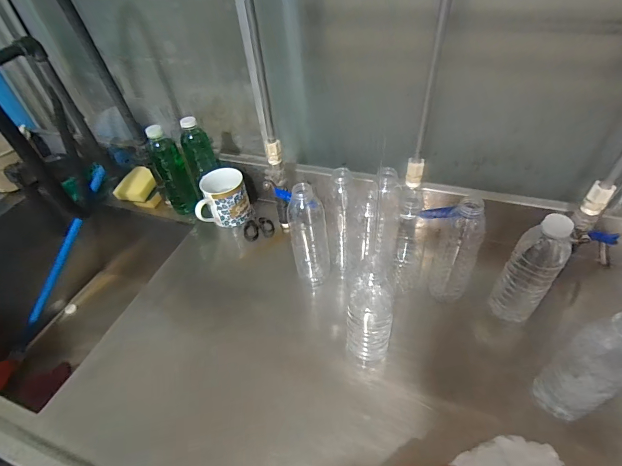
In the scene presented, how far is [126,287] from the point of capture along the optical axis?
1189 millimetres

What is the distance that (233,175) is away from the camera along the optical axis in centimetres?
73.3

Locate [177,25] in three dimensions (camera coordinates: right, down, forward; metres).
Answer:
(-0.287, -0.446, 0.753)

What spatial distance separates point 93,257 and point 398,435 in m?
1.013

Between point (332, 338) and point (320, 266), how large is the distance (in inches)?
5.09

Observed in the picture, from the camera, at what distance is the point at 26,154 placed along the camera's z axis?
53.8 cm

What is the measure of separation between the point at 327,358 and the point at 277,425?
0.433ft

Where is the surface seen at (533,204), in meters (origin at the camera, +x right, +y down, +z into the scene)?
(0.382, -0.050, 0.603)

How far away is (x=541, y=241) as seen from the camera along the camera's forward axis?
0.450 meters

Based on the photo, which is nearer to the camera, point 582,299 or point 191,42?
point 582,299

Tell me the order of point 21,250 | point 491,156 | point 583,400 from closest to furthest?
point 583,400, point 491,156, point 21,250

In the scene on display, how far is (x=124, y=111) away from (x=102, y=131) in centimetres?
26.1

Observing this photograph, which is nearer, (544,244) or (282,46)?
(544,244)

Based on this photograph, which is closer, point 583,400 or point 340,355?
point 583,400

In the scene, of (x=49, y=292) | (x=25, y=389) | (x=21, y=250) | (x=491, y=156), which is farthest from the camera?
(x=21, y=250)

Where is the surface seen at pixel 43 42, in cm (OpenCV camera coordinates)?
(-69.0, -49.1, 90.6)

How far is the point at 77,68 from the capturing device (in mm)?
954

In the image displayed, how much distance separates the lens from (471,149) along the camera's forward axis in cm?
67.5

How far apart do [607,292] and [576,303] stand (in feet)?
0.172

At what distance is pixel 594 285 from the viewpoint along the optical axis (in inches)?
24.19

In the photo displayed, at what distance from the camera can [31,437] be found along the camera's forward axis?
492mm

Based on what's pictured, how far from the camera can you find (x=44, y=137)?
0.959 meters

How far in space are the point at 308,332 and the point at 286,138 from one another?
1.432 feet
